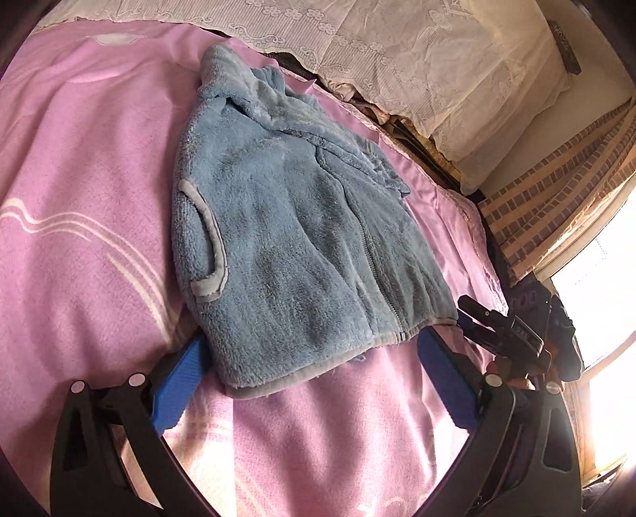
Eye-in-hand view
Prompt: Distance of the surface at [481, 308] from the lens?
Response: It's about 238 millimeters away.

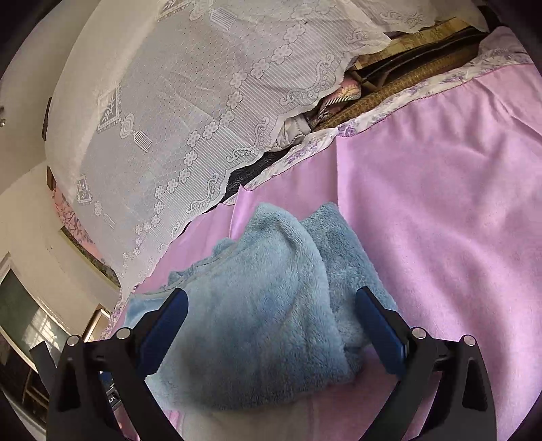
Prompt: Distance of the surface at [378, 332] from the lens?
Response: It's about 79 millimeters away.

